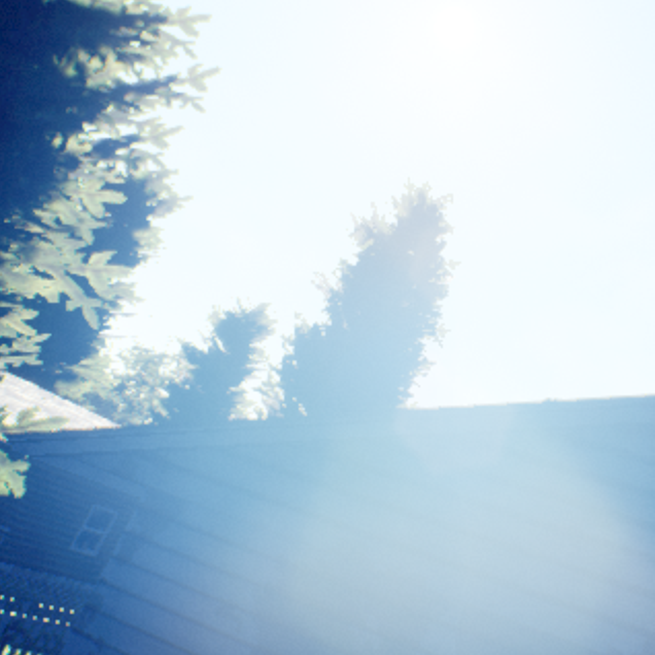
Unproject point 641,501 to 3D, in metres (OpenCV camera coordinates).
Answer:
(2.76, 1.53, 5.34)

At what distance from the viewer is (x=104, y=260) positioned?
1024 cm

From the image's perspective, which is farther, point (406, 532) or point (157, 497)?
point (157, 497)

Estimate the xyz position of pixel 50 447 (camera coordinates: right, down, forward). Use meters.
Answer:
(-2.59, 1.18, 7.08)

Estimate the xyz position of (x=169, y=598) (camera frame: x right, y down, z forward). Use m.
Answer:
(-1.38, 2.52, 6.50)

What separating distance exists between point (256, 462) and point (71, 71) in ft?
15.9

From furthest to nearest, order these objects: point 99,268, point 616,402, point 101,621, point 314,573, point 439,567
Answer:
point 99,268, point 101,621, point 314,573, point 439,567, point 616,402

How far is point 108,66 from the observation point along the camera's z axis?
8663mm

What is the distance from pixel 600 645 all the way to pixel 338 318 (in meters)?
29.4

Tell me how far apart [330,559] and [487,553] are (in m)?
1.44

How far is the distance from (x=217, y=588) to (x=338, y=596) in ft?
3.87

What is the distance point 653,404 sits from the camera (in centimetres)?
512

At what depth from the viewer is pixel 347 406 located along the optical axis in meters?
32.0

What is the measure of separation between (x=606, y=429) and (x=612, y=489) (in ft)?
1.82

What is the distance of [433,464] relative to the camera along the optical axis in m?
6.16

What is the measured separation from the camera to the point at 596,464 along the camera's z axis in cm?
562

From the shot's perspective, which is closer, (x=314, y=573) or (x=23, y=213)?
(x=314, y=573)

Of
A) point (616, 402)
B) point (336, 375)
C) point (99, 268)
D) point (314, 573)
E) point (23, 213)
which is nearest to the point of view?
point (616, 402)

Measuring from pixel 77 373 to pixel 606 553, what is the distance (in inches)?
1418

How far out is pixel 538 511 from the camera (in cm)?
562

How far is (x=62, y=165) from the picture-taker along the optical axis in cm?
954

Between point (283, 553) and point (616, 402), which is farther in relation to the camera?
point (283, 553)

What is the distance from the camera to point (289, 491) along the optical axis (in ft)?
21.5
